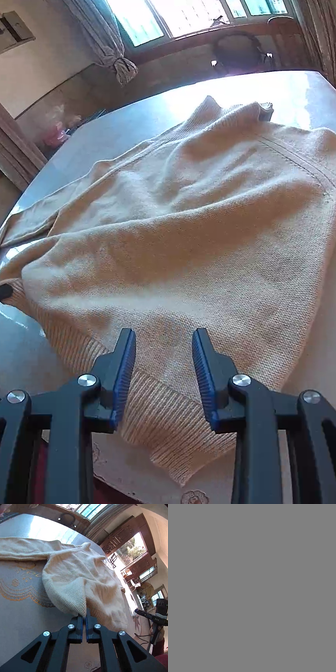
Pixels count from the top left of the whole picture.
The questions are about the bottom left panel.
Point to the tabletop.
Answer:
(13,620)

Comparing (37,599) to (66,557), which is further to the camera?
(66,557)

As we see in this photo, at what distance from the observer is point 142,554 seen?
3036 mm

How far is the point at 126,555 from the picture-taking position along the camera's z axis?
3.279 metres

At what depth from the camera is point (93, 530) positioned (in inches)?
79.67

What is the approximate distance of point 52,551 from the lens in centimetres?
25.1

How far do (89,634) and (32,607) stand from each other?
12.9cm

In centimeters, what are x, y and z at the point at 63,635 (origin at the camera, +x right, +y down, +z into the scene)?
(-1.8, 4.2, 5.8)

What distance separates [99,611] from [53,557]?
0.214 m

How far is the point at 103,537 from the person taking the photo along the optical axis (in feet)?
7.683

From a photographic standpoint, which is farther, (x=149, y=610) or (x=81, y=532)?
(x=149, y=610)

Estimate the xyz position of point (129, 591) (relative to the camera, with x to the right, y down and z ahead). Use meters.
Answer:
(2.266, 0.158, 3.518)

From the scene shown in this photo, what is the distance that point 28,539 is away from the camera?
7.77 inches

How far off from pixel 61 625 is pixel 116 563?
4160 millimetres

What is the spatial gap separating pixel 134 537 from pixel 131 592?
280.2 centimetres

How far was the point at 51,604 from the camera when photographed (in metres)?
0.166

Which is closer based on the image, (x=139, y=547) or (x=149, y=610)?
(x=139, y=547)

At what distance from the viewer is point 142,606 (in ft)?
14.658
